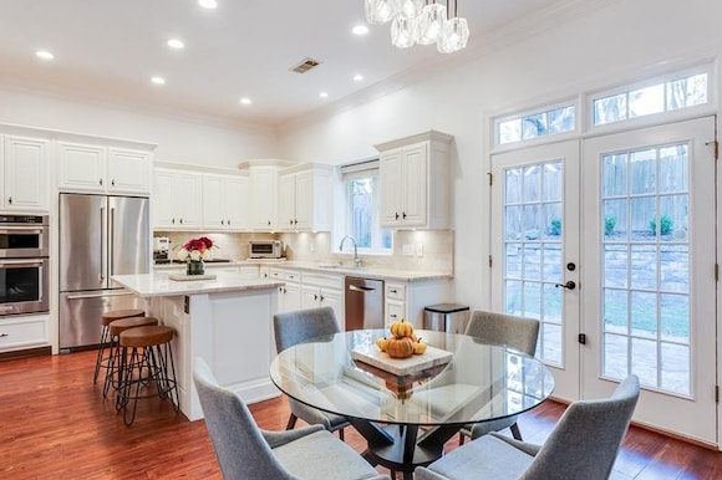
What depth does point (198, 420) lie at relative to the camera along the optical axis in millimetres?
2829

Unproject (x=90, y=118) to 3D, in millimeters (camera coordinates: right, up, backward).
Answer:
(-3520, 1575, -5166)

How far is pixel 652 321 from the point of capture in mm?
2814

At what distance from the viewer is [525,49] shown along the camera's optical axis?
354 cm

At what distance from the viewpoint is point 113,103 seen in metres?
5.33

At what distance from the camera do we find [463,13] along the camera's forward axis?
133 inches

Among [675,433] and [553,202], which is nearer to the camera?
[675,433]

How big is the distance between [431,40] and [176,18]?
2.54 meters

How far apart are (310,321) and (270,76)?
10.7ft

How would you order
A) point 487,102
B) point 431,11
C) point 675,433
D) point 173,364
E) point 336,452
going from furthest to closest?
point 487,102 → point 173,364 → point 675,433 → point 431,11 → point 336,452

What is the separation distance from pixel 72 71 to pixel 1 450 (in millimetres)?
3895

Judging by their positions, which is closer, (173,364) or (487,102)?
(173,364)

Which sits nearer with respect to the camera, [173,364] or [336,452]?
[336,452]

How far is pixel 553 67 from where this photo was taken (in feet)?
11.0

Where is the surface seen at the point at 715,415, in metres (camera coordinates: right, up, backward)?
(2.15, -1.07, -2.55)

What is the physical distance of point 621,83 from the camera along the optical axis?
296cm

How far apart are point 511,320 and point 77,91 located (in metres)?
5.65

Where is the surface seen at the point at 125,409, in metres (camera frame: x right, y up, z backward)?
(-1.69, -1.21, -2.85)

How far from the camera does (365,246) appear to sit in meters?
5.43

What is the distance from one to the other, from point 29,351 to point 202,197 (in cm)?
273

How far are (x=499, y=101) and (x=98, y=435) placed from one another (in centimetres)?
405

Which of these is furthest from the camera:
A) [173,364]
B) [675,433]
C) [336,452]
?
[173,364]

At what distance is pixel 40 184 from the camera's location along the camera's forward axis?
4.36 metres
